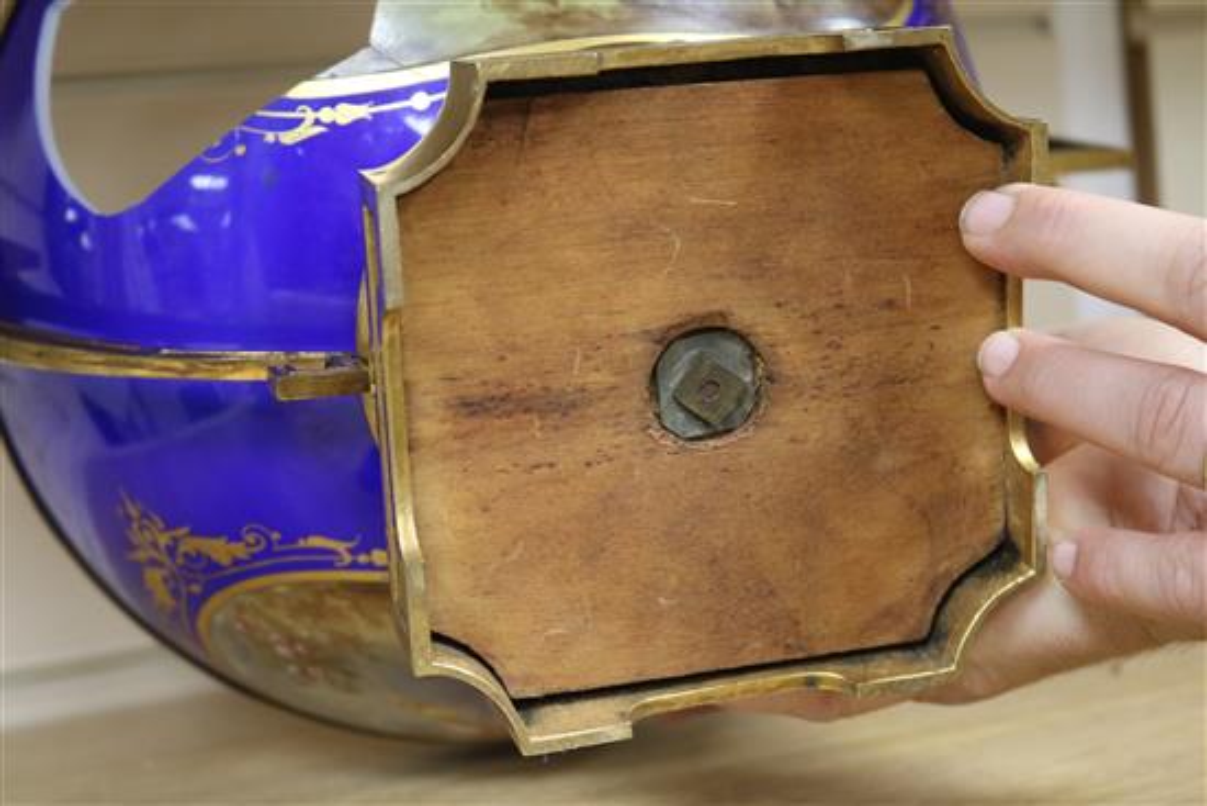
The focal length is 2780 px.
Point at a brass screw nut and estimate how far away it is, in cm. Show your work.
Position in the image: (707, 383)
Endpoints: (670, 431), (740, 337)
Apparent size = √((740 − 670)² + (431 − 337)²) = 117 px
True size ≈ 2.4 cm
Distance from the camera = focal length × true size / apparent size = 2780 × 2.4 / 117 = 57.0 cm
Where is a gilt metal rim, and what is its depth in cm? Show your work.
Position in the image: (701, 688)
Endpoints: (582, 56), (747, 695)
Apparent size = √((747 − 582)² + (695 − 56)²) = 660 px
True size ≈ 13.3 cm
Distance from the camera = focal length × true size / apparent size = 2780 × 13.3 / 660 = 56.0 cm
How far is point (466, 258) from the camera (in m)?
0.537
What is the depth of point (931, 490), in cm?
58.2
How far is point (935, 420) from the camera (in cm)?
57.9
